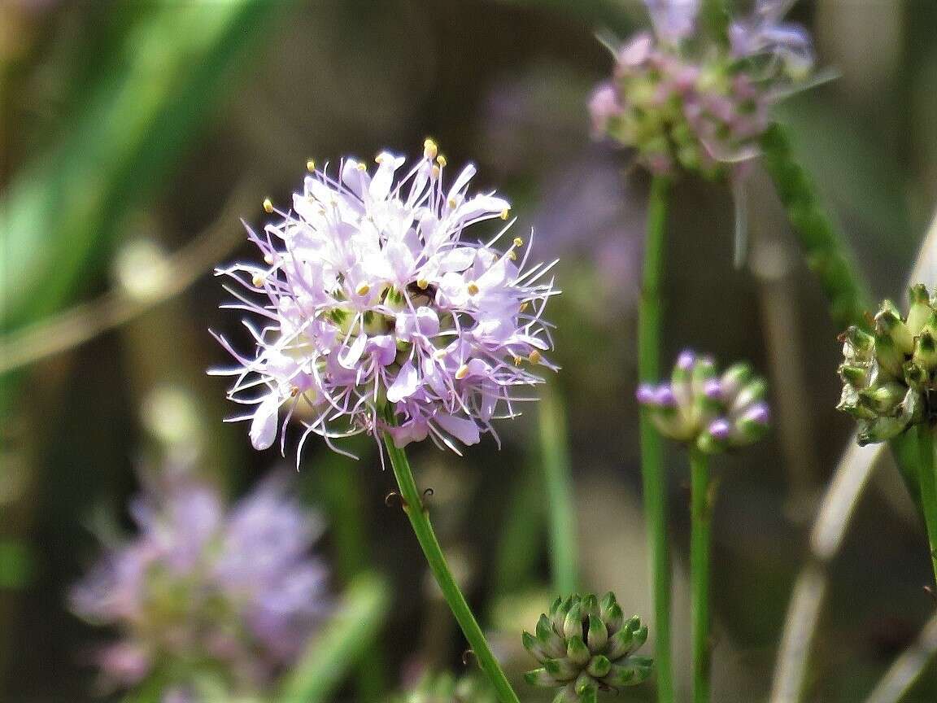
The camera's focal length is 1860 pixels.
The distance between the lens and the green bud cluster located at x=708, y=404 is 150 mm.
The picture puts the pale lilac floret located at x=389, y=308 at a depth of 140 mm.
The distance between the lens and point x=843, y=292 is 160 mm.
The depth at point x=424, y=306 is 139 mm.
